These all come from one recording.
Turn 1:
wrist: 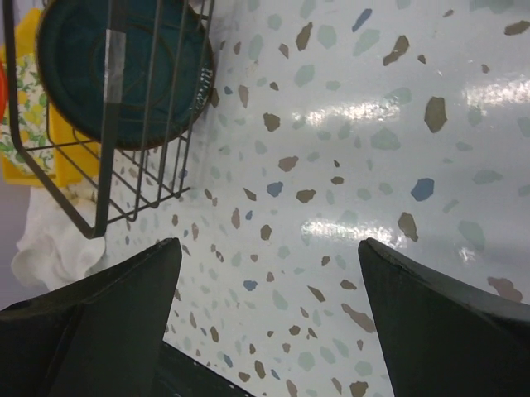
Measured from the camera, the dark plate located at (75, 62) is 24.5 cm away.
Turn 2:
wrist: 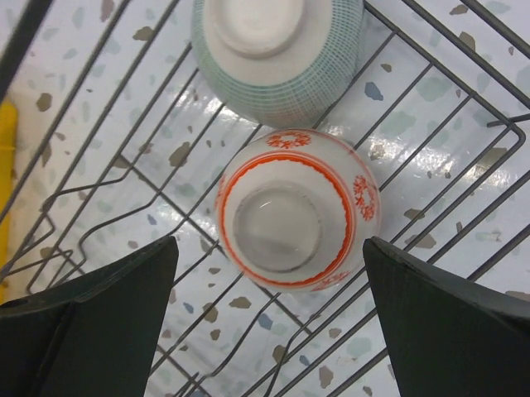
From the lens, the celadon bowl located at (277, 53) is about 17.2 cm away.
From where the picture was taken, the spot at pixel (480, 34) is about 20.8 cm away.
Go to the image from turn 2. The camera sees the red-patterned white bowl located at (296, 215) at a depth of 15.0 cm.
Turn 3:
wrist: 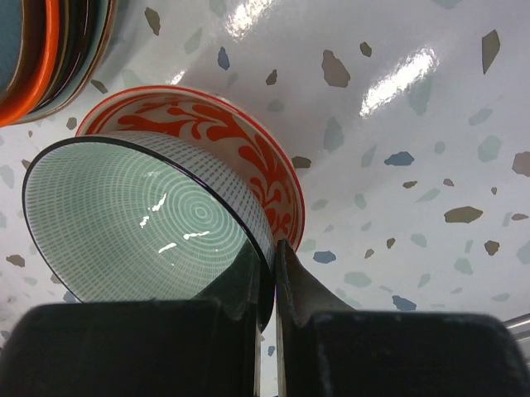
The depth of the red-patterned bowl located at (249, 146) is 16.0 cm.
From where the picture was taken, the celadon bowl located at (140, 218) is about 17.0 cm away.
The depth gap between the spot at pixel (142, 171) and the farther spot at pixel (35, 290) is 15.9 cm.
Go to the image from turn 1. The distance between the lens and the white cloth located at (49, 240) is 62.8 cm.
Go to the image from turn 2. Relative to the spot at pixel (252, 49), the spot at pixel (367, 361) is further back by 9.3 cm.
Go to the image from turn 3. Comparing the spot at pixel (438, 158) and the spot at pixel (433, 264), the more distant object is the spot at pixel (433, 264).
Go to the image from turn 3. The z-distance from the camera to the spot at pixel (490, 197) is 19.1 cm.
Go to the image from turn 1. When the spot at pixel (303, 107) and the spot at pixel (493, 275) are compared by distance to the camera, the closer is the spot at pixel (493, 275).
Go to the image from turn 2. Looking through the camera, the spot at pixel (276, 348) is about 27.9 cm away.
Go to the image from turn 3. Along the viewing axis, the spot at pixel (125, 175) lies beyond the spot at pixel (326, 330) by 12.0 cm.
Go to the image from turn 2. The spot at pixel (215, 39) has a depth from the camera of 17.9 cm.
